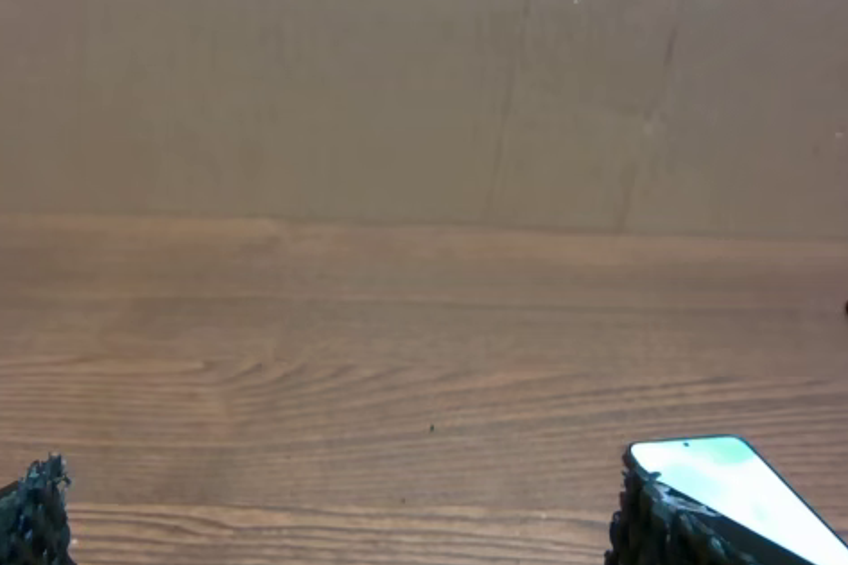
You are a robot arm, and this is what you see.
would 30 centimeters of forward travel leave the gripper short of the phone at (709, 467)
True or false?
false
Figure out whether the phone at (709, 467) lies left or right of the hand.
right
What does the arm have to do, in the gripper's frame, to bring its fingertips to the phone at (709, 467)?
right: 20.1 centimeters / down: 15.4 centimeters / forward: 17.8 centimeters
